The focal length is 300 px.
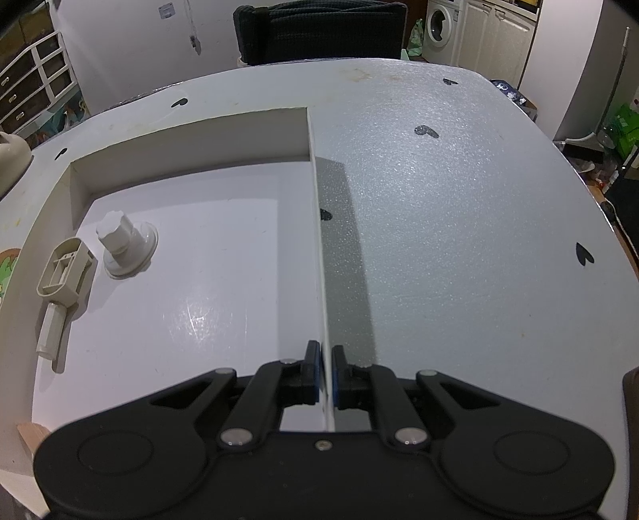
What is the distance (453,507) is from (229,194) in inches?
9.82

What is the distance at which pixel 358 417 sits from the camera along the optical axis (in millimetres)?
140

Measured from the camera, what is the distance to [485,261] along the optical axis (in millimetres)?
198

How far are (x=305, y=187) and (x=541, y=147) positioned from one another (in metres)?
0.317

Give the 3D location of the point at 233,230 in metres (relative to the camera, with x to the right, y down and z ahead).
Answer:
(-0.071, -0.036, 0.216)

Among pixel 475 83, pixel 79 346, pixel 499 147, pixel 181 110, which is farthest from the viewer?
pixel 475 83

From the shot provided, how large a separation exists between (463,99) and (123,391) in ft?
1.639

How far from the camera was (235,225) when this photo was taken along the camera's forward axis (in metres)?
0.217

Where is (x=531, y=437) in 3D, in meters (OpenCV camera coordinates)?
(0.044, 0.034, 0.046)

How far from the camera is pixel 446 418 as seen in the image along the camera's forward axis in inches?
2.40

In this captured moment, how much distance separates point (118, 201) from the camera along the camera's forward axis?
0.242m

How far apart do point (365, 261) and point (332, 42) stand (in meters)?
0.559

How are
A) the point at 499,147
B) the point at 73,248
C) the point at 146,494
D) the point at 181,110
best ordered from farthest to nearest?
the point at 181,110
the point at 499,147
the point at 73,248
the point at 146,494

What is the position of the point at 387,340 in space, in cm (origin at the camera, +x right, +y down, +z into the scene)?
(3.6, 3.7, 17.2)

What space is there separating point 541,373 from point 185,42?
122.2cm

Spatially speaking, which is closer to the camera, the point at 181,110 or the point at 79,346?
the point at 79,346

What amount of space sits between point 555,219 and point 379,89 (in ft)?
0.898

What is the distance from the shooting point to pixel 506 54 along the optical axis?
118.8 cm

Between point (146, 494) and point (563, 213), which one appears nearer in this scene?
point (146, 494)

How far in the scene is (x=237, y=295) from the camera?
0.188 metres

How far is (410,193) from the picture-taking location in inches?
9.20

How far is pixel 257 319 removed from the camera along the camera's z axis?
179mm

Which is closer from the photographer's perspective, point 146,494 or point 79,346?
point 146,494
